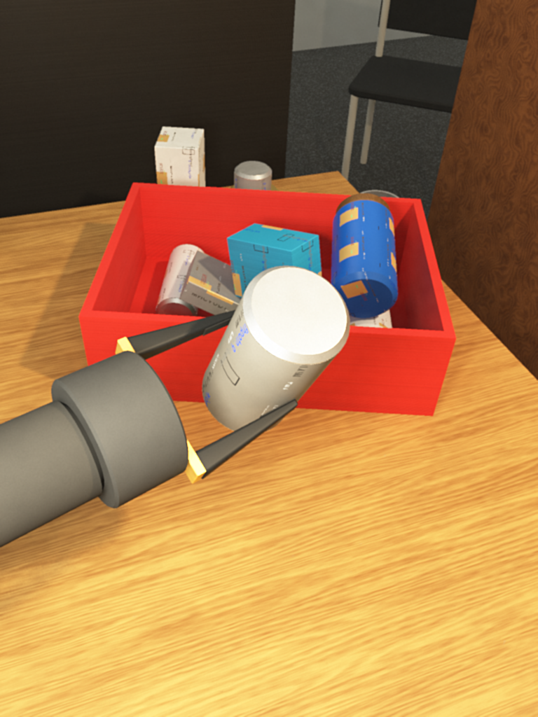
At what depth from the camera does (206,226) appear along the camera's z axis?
96.3cm

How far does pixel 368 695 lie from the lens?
550 mm

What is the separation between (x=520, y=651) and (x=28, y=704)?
41.4cm

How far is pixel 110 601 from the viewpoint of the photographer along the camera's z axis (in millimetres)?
601

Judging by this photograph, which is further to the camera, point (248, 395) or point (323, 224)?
point (323, 224)

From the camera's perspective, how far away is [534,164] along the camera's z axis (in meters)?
1.09

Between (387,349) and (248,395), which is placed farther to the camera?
(387,349)

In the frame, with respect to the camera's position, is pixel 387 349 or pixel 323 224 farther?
pixel 323 224

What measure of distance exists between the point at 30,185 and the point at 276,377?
3.679 ft

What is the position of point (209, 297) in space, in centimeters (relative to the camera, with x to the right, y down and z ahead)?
(-7.2, -7.4, 82.0)

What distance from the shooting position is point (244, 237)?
788 millimetres

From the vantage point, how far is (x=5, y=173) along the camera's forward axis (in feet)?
4.29

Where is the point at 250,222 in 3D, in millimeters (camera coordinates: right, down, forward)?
(-26, -194, 955)

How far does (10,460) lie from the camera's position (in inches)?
13.15

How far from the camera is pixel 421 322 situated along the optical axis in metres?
0.83

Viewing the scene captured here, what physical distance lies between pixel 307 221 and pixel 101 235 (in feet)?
1.09

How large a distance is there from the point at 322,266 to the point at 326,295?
0.61m
